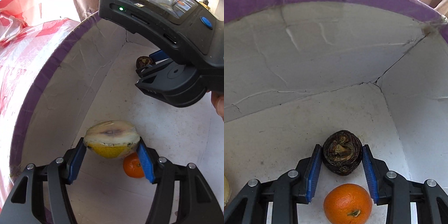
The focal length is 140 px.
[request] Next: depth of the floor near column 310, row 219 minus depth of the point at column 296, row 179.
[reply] 0.030 meters
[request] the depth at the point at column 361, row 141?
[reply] 0.134 meters
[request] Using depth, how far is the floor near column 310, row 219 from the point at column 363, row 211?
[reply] 0.059 meters
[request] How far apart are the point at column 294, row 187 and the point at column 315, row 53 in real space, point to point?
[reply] 0.081 meters
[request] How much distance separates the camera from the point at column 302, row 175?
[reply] 0.078 meters
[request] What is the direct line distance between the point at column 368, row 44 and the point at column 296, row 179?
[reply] 0.096 meters
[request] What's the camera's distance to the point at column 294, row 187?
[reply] 0.068 meters
